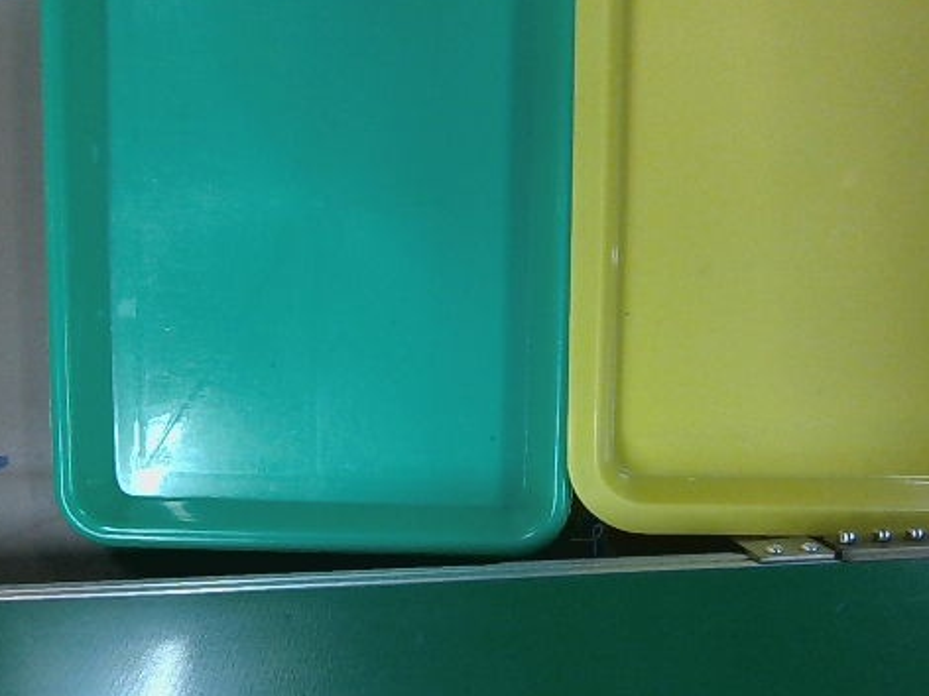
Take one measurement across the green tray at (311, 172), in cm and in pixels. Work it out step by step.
Physical size ~ 24.8 cm
Edges: (52, 263), (567, 263)
Size in the image = 567 - 52 = 515 px
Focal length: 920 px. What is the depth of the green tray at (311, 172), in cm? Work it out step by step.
Depth = focal length * physical size / size in the image = 920 * 24.8 / 515 = 44.3 cm
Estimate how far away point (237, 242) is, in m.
0.454
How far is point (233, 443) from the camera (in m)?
0.465
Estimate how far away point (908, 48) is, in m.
0.426
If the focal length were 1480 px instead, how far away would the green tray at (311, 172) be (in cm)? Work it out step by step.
Depth = focal length * physical size / size in the image = 1480 * 24.8 / 515 = 71.3 cm
